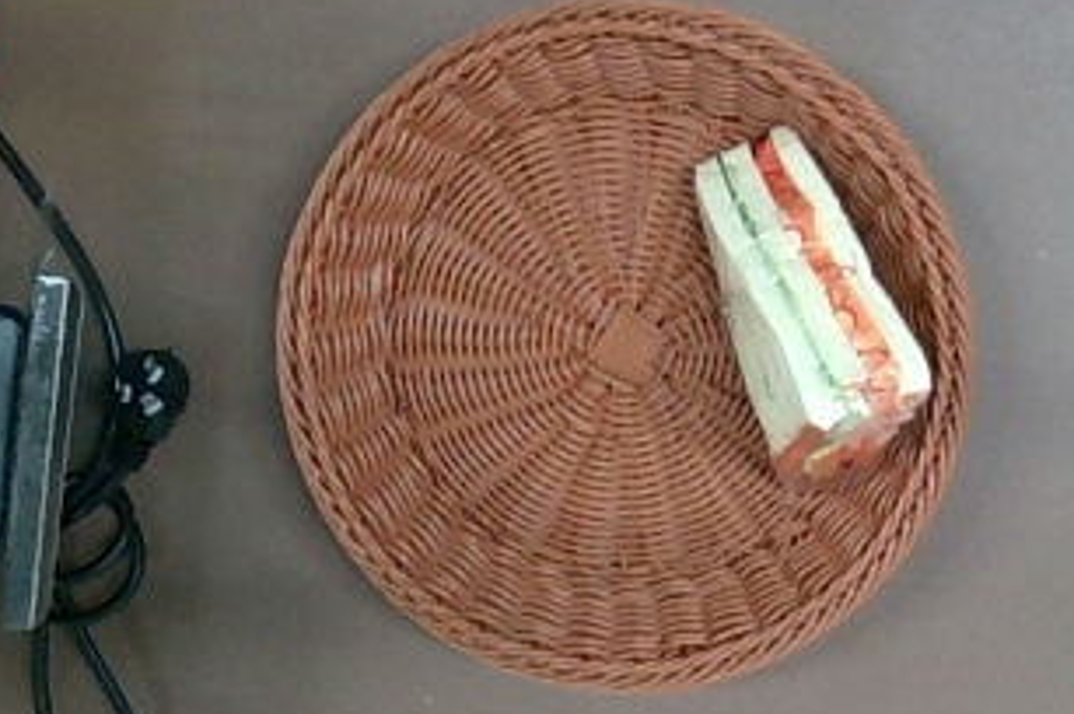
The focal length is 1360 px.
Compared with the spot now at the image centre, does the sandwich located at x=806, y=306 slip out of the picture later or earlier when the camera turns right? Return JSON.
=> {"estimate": "later"}
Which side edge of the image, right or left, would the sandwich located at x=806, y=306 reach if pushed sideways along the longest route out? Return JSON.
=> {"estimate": "left"}
